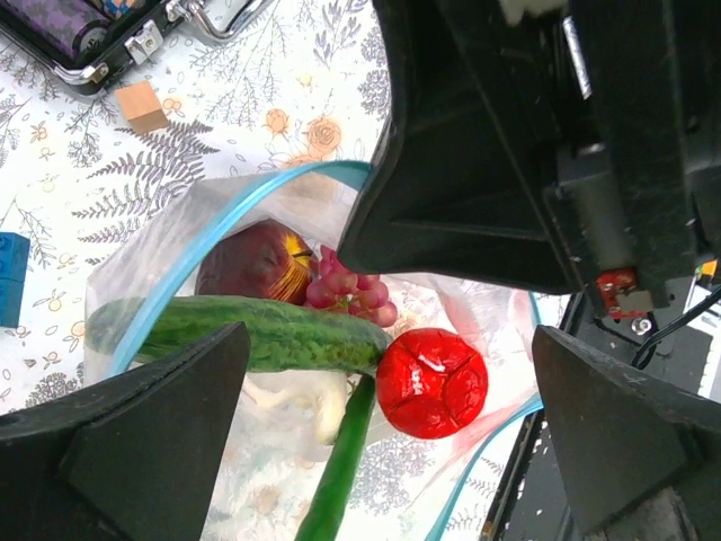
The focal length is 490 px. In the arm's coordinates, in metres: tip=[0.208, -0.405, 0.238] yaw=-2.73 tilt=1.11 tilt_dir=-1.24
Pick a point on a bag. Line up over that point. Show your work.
Bag: at (272, 464)
Going straight down, the gripper lands at: (357, 356)
Error right in the picture ≈ -0.047 m
Error up in the picture ≈ -0.069 m
Picture right, in the arm's axes = (cos(yaw), sin(yaw)) = (cos(-2.73), sin(-2.73)) = (-0.916, -0.400)
Picture up, in the arm's axes = (-sin(yaw), cos(yaw)) = (0.400, -0.916)
Move = error right × picture right + error up × picture up = -0.047 × (-0.916, -0.400) + (-0.069) × (0.400, -0.916) = (0.015, 0.082) m
New position = tip + move = (0.208, -0.405) + (0.015, 0.082) = (0.223, -0.323) m
Distance to move = √(0.015² + 0.082²) = 0.083 m
Already lined up (within 0.02 m)? 0.083 ≥ 0.02, so no
